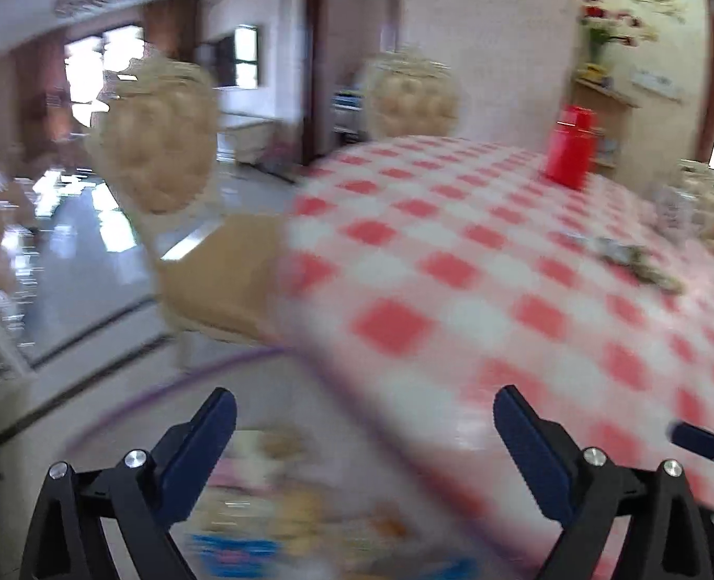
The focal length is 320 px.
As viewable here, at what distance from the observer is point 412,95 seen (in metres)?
1.192

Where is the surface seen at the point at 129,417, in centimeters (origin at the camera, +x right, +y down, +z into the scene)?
(-18.4, 10.0, 19.6)

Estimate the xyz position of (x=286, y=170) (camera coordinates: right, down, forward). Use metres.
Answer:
(-0.647, -1.091, 2.761)

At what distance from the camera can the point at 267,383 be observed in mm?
274

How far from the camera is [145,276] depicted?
1.530 meters

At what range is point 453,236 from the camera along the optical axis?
39.8cm

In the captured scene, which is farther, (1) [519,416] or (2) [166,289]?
(2) [166,289]

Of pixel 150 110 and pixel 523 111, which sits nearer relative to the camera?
pixel 150 110

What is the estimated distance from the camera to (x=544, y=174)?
748 mm

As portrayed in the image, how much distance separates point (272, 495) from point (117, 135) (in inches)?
32.90

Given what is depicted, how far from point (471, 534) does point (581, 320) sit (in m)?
0.248

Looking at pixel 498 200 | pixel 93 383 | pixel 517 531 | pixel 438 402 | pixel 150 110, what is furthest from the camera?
pixel 93 383

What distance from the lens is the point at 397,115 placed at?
120.7cm

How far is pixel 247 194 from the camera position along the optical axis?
7.715 ft

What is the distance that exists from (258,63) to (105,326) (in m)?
2.704

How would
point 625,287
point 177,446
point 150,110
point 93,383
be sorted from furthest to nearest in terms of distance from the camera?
1. point 93,383
2. point 150,110
3. point 625,287
4. point 177,446

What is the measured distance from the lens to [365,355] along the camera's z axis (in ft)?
0.788

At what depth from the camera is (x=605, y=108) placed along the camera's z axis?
1.042 meters

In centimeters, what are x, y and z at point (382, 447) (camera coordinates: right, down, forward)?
(1.7, 10.8, 20.1)

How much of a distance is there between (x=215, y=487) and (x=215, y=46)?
174.91 inches

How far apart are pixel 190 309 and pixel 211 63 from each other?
159.14 inches

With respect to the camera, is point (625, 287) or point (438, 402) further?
point (625, 287)

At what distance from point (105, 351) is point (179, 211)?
824 millimetres
